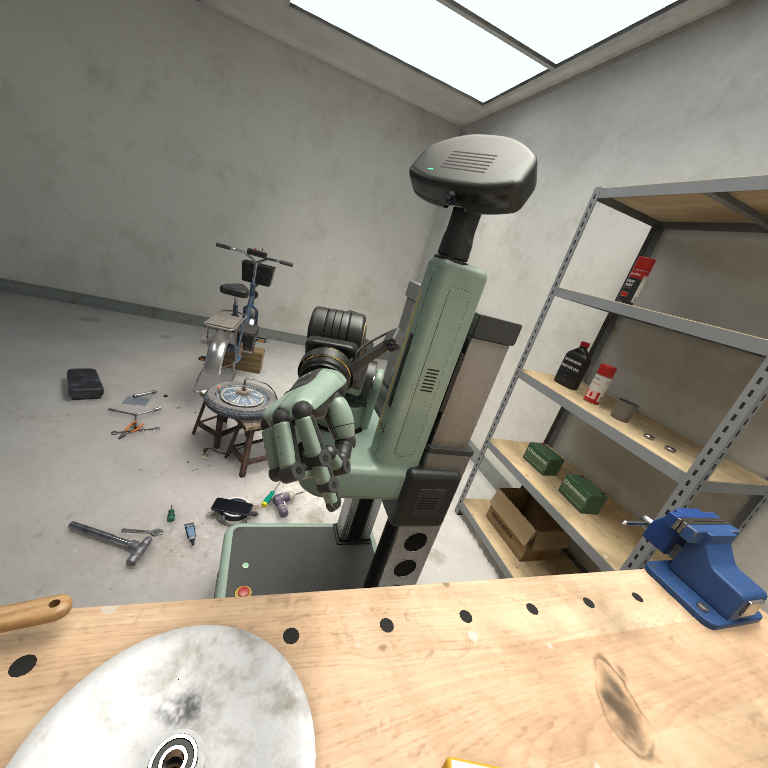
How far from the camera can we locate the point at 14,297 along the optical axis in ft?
10.592

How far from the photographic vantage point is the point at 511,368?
2542 millimetres

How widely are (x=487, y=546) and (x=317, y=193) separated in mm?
3565

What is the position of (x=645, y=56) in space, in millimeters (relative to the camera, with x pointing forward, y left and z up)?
(1918, -1410, 1766)

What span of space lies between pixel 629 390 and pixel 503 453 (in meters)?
0.676

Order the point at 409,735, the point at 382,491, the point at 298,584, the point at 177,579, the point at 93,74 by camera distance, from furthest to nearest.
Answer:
the point at 93,74, the point at 177,579, the point at 298,584, the point at 382,491, the point at 409,735

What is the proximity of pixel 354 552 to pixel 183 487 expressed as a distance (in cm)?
96.3

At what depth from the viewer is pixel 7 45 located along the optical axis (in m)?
2.696

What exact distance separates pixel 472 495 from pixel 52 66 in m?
4.574

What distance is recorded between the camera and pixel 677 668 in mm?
514

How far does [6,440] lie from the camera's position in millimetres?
1694

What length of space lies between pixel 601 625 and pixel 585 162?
100.68 inches

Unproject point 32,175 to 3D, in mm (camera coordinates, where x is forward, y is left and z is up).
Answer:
(3029, 2992, 1775)

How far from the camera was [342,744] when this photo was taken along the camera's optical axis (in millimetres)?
335

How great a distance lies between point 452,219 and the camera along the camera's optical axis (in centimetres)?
65.2

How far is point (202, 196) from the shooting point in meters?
3.414

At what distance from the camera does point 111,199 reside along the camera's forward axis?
3237 mm

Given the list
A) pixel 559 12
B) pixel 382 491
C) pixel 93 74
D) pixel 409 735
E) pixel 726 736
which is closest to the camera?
pixel 409 735

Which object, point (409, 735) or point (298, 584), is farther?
point (298, 584)

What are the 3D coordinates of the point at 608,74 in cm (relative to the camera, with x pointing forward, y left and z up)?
(212.6, -134.2, 185.0)

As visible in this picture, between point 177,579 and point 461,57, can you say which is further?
point 461,57

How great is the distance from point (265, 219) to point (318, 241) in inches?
22.24

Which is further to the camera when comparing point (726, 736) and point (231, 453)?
point (231, 453)
